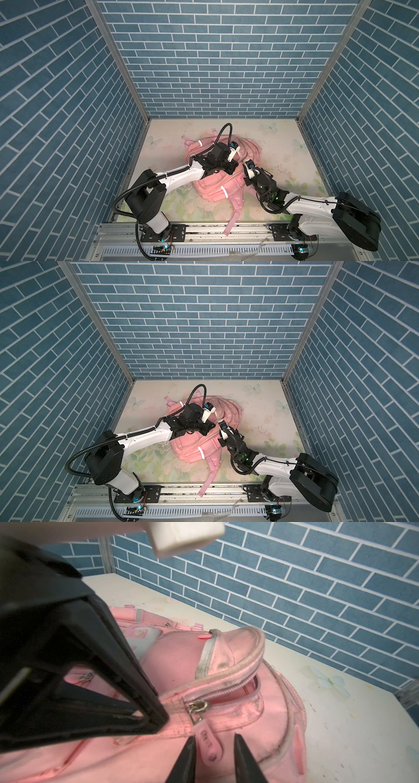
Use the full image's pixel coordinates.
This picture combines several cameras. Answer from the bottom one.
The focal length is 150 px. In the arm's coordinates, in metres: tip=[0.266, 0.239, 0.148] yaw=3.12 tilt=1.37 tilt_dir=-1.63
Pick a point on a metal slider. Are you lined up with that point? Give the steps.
Metal slider: at (199, 705)
Spot straight below the gripper: (210, 745)
Offset right in the image: about -0.010 m
Offset up in the image: about 0.016 m
Image right, in the arm's axes = (cos(yaw), sin(yaw)) = (cos(3.12), sin(3.12)) = (-1.000, 0.022)
Image up, in the arm's axes = (-sin(yaw), cos(yaw)) = (-0.022, -1.000)
Move = offset right * image right + offset up * image up = -0.010 * (-1.000, 0.022) + 0.016 * (-0.022, -1.000) = (0.010, -0.016) m
New position = tip + move = (0.266, 0.239) + (0.010, -0.016) = (0.276, 0.223) m
Distance to move = sqrt(0.010^2 + (-0.016)^2) = 0.019 m
Lined up (within 0.02 m)? 0.019 < 0.02, so yes
